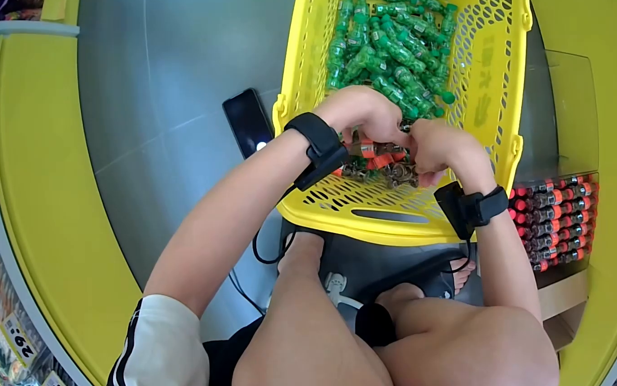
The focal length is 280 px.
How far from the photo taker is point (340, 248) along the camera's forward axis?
0.603 m

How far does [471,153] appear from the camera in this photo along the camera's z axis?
25.1 centimetres

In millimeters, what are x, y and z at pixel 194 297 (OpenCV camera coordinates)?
(-105, 88, 220)

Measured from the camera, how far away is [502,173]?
300mm

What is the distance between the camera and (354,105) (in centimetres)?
25.8

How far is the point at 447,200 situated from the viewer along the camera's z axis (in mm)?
309

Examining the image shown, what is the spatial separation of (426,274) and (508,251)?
35.6cm

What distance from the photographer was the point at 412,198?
1.379 feet

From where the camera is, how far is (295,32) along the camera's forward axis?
0.290m

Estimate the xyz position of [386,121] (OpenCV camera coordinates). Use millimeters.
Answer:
(83, -80, 290)

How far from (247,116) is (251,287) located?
1.337 ft

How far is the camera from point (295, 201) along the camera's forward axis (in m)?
0.368

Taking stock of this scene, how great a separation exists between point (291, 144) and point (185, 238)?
122mm

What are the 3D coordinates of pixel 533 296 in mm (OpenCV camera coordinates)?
(254, 113, 224)

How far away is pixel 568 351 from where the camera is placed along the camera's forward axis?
40.6cm
